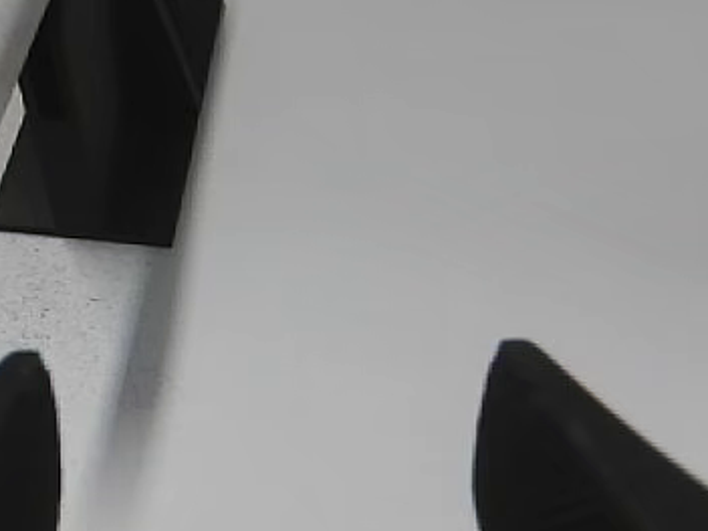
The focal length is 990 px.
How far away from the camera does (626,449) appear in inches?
3.64

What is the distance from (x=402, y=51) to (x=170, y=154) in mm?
128

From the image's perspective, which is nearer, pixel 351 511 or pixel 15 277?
pixel 351 511

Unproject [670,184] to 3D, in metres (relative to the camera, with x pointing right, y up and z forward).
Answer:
(0.137, 0.036, 0.442)

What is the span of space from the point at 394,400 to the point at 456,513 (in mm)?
47

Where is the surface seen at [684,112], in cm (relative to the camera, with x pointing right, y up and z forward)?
(15.2, 7.1, 46.7)

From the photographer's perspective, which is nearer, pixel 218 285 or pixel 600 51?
pixel 218 285

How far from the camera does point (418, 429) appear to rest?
369mm

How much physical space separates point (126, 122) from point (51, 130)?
0.218ft

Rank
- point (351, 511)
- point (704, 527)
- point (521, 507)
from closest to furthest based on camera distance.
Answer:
point (704, 527) → point (521, 507) → point (351, 511)

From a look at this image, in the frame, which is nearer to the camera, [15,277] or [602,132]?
[15,277]

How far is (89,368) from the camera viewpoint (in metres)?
0.374

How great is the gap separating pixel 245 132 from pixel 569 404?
35.8cm

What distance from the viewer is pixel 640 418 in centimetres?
37.9

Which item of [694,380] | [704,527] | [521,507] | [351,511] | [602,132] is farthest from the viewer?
[602,132]

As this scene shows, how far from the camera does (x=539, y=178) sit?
0.439 metres

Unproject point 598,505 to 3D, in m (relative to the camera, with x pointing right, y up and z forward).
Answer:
(0.021, -0.021, 0.088)

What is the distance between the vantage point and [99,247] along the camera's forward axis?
404mm

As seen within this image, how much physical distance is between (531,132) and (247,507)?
0.214 metres

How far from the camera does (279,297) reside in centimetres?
39.6

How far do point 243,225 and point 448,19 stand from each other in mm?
162

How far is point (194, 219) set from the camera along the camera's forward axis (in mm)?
415

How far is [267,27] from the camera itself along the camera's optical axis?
482 millimetres
